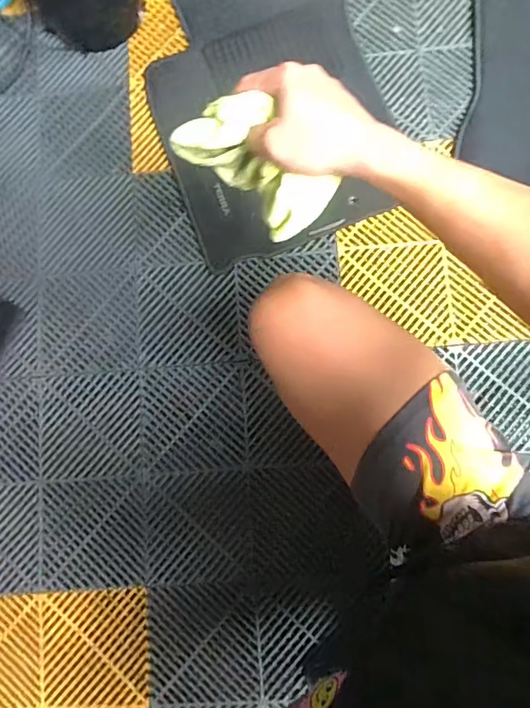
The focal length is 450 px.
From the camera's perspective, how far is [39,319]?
0.89 m

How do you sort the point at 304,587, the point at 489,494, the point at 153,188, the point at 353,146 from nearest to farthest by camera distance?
the point at 353,146
the point at 489,494
the point at 304,587
the point at 153,188

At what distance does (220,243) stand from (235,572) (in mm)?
619

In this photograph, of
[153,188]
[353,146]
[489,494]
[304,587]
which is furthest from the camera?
[153,188]

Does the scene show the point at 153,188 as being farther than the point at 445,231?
Yes

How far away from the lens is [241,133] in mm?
403

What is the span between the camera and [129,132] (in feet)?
3.02

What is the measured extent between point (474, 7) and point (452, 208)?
2.714ft

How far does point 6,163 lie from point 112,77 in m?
0.28

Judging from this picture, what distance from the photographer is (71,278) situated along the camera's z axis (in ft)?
2.96

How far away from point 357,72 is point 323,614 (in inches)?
40.18

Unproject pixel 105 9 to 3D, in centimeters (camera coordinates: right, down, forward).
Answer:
(-30.7, -66.3, 85.6)

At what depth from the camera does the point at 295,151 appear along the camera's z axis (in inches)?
14.17

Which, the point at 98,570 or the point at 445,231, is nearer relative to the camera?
the point at 445,231

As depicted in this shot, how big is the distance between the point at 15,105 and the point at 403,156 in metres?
0.95

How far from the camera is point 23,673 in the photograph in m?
0.83

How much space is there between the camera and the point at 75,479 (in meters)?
0.86

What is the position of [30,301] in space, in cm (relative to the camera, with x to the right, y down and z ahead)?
(-47.5, -10.7, 90.4)

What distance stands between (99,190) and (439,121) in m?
0.69

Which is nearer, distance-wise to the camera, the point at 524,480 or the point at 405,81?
the point at 524,480

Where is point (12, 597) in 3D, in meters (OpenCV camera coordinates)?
(-0.481, 0.464, 0.849)

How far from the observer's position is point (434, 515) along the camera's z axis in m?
0.46

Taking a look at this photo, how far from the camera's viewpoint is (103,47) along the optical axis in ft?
3.07
